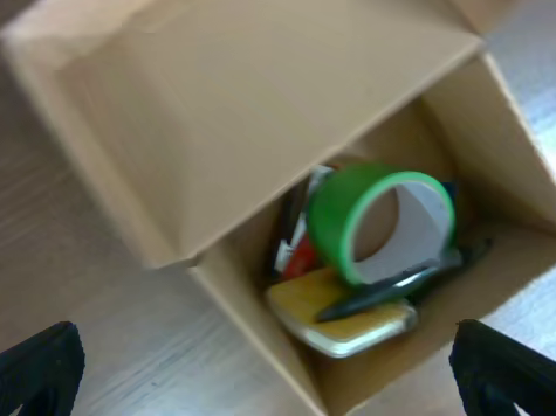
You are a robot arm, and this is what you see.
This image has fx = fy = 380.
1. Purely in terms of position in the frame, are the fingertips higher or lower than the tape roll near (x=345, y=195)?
Lower.
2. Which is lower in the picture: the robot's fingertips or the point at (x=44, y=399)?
The point at (x=44, y=399).
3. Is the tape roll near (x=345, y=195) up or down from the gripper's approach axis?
Down.
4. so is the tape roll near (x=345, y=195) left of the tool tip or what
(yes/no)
No
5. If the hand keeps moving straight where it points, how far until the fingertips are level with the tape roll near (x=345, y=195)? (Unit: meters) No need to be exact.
About 0.15 m.
